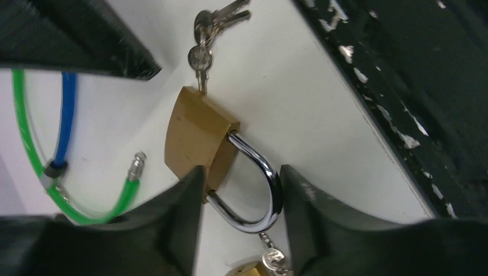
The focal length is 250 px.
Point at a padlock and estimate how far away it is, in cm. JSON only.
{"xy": [204, 139], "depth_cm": 15.7}
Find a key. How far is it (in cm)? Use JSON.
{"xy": [200, 57], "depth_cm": 16.7}
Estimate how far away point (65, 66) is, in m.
0.134
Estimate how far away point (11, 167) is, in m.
0.559
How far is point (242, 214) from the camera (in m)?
0.180
